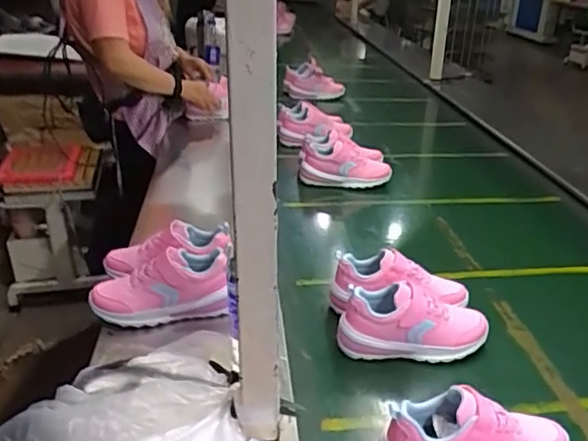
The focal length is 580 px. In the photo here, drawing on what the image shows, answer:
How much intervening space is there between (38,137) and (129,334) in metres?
1.559

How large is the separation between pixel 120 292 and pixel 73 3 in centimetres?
103.3

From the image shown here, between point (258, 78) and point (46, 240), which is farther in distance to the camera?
point (46, 240)

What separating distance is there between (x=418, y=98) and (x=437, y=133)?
1.122ft

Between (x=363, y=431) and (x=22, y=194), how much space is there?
159.8cm

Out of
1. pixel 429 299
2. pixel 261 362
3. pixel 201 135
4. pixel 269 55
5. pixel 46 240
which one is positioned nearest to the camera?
pixel 269 55

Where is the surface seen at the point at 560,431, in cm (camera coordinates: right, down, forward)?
(31.0, 24.5, 64.0)

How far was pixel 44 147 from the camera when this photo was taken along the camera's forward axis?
2.230 meters

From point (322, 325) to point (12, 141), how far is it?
1.778m

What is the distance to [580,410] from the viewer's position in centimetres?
73.8

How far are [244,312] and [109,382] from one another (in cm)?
27.5

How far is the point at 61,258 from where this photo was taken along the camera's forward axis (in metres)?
2.067

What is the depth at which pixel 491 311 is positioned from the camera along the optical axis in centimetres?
92.0

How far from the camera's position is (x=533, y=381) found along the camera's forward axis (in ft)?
2.597

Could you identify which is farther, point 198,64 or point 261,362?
point 198,64

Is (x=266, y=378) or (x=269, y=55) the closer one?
(x=269, y=55)

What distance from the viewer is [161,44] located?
1751 millimetres

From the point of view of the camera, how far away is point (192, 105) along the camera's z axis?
1.810m

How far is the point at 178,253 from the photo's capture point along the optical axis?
0.886m

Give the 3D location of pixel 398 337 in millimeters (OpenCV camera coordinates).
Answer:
(150, 169, 819)

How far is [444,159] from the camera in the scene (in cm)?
158.7

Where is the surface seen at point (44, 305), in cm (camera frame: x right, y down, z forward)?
(-87.2, 30.2, 209.7)

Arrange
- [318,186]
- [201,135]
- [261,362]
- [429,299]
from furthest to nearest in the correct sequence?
[201,135]
[318,186]
[429,299]
[261,362]
